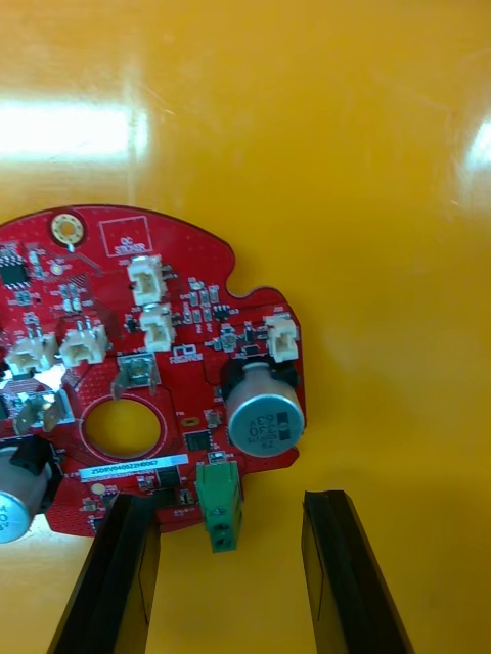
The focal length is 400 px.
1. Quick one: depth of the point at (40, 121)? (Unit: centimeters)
about 9.0 centimeters
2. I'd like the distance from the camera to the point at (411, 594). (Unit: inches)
about 5.1 inches
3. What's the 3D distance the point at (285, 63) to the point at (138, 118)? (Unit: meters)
about 0.036 meters
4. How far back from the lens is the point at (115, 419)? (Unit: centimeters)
about 10.4 centimeters
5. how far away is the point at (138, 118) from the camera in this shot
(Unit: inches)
about 3.6 inches
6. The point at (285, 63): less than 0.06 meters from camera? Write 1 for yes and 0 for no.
0
